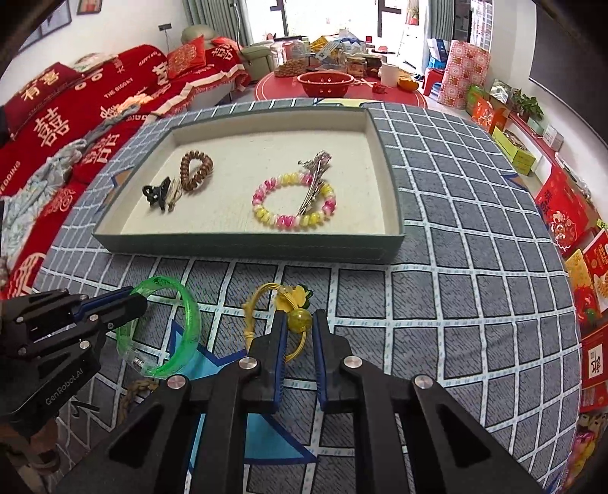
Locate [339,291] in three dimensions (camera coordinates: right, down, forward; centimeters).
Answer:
(2.8, 2.2, 15.7)

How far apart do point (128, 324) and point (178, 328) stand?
0.145 ft

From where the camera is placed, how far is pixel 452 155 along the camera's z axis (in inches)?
9.30

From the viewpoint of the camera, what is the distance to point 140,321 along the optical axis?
158 mm

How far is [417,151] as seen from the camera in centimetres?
24.1

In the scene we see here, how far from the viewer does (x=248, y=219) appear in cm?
19.6

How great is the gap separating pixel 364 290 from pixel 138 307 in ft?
0.539

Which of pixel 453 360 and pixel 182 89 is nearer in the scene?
pixel 453 360

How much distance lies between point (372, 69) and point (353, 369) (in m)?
1.180

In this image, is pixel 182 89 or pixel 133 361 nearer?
pixel 133 361

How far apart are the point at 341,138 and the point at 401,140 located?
8.1 centimetres

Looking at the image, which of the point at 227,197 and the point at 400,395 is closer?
the point at 400,395

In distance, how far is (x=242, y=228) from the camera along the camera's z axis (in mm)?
191

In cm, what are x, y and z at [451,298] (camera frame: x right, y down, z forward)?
(11.4, 2.8, 14.5)

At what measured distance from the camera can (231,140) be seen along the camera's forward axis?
0.279 metres

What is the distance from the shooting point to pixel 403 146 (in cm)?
24.8

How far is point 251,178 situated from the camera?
0.226m
